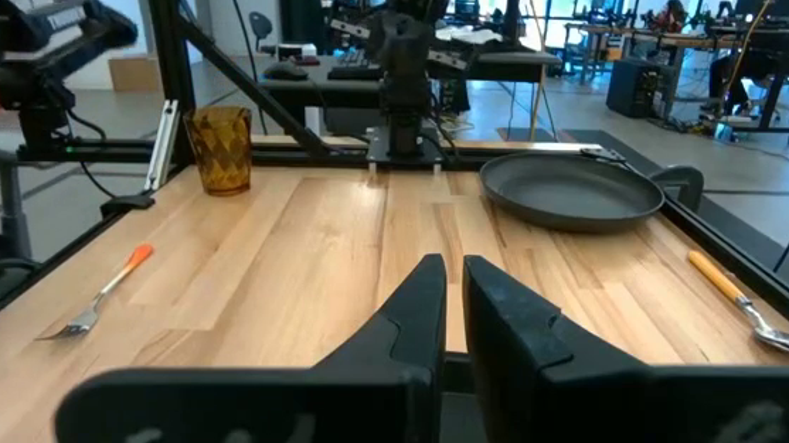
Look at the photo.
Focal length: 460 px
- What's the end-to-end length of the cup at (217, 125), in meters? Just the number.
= 0.125
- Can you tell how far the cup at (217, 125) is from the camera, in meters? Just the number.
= 0.619
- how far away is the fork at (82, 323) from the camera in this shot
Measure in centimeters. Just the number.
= 39.7
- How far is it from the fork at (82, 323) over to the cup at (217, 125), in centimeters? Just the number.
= 30.4
